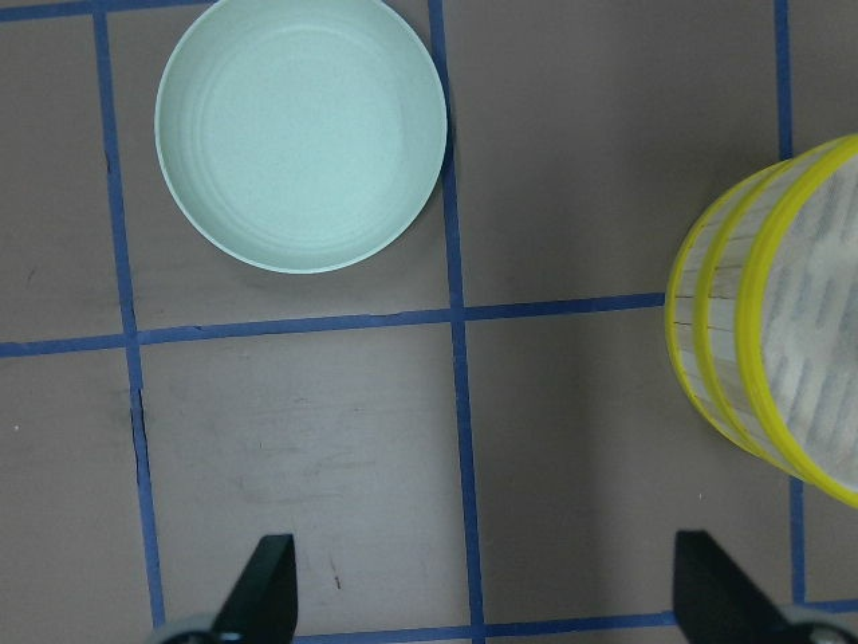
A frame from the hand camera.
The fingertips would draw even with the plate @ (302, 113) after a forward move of 30.4 centimeters.
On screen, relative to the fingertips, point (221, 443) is higher.
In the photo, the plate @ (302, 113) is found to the left of the gripper.
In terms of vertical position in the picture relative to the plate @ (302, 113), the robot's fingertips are further down.
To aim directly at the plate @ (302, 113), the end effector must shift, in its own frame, up.
